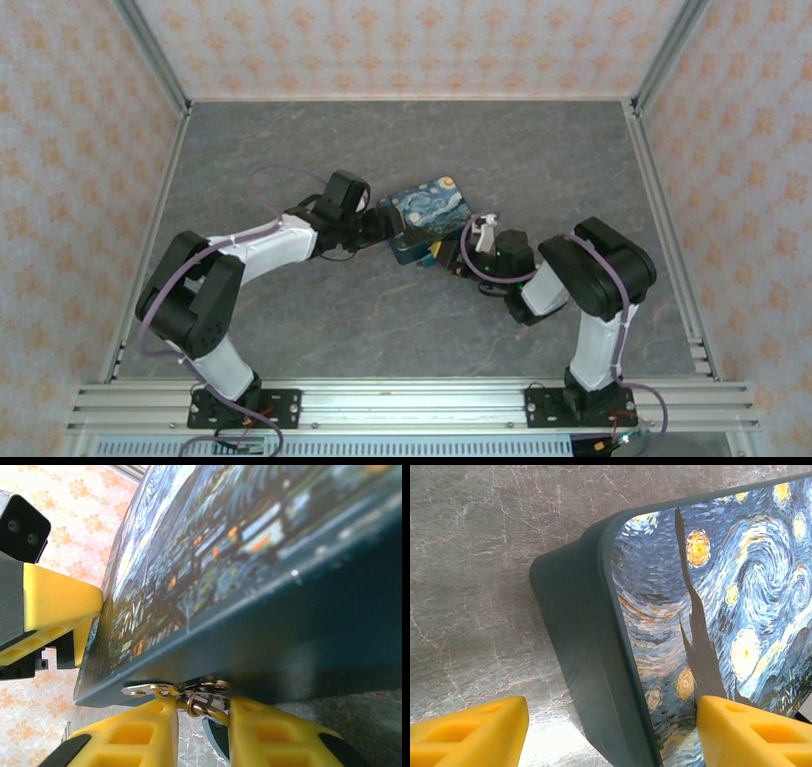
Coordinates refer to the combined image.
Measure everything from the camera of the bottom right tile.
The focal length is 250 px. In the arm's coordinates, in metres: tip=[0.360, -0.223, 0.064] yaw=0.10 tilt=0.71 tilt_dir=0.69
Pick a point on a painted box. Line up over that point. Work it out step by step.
Painted box: at (592, 653)
Spot straight below the gripper: (611, 708)
Gap right in the picture ≈ -0.006 m
Gap up in the picture ≈ 0.021 m
Picture right, in the arm's axes = (cos(yaw), sin(yaw)) = (cos(0.10), sin(0.10)) = (0.995, 0.100)
Picture up, in the arm's axes = (-sin(yaw), cos(yaw)) = (-0.100, 0.995)
Move = gap right × picture right + gap up × picture up = -0.006 × (0.995, 0.100) + 0.021 × (-0.100, 0.995) = (-0.008, 0.020) m
Target = tip + move = (0.360, -0.223) + (-0.008, 0.020) = (0.352, -0.203) m
Length of the move = √((-0.008)² + 0.020²) = 0.022 m
Lined up to begin with (within 0.02 m)? 0.022 ≥ 0.02, so no
